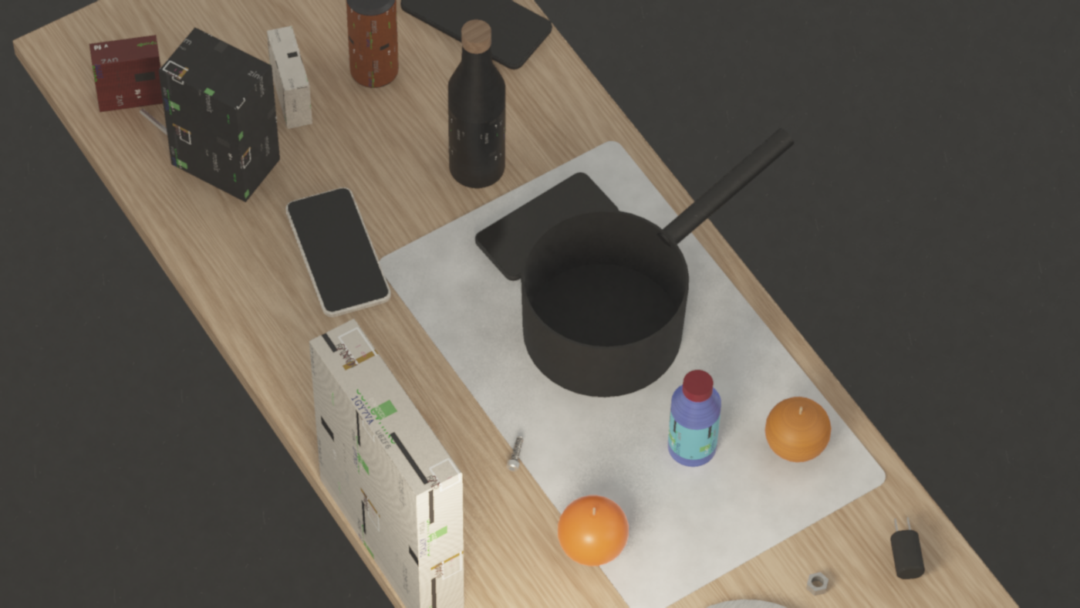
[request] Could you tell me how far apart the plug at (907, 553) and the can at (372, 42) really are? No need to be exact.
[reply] 3 ft
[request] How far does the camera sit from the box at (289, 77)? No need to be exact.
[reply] 12 ft
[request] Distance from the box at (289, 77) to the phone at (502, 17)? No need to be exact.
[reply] 1 ft
